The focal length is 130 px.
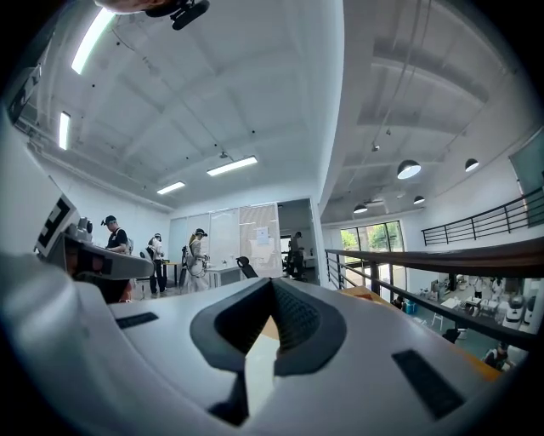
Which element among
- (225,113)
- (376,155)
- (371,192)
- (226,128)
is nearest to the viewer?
(225,113)

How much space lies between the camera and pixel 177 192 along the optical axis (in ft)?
14.60

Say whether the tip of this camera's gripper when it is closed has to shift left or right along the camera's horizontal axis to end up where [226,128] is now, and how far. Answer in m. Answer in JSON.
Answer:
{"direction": "left", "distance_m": 1.030}

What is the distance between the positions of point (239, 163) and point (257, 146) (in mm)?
911

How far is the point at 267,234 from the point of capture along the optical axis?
327.9cm

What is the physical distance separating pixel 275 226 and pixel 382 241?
6.05m

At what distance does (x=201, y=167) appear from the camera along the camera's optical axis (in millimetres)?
3373

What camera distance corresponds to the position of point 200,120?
6.983 ft

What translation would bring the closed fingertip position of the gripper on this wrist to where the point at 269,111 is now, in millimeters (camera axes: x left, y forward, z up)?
(53, 2121, 2180)

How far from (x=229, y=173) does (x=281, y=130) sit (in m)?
2.07

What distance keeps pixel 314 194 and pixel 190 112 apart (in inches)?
134.67

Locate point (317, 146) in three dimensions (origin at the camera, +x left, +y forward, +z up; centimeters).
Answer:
(-86.6, 219.4, 131.4)

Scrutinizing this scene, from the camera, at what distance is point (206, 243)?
361.9 centimetres

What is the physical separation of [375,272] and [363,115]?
315.0cm

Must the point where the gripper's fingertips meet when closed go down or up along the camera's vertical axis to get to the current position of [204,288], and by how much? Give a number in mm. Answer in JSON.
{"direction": "down", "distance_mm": 1396}

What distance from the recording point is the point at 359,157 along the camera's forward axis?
317.3 centimetres

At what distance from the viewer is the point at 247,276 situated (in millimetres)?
1577

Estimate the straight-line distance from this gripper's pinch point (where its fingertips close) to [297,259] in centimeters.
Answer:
359.7

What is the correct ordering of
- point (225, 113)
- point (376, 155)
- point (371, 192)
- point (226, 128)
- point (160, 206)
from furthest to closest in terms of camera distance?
1. point (371, 192)
2. point (160, 206)
3. point (376, 155)
4. point (226, 128)
5. point (225, 113)

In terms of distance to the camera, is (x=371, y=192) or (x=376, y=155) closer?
(x=376, y=155)

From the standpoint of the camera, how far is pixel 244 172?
3872 millimetres

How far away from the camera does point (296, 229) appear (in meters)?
5.67

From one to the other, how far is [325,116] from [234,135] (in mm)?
2286

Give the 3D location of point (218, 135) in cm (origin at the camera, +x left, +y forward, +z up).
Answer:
(130.0, 267.2, 191.2)

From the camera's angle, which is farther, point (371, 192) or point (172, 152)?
point (371, 192)

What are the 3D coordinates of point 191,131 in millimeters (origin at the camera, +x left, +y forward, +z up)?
(1888, 2409, 1965)
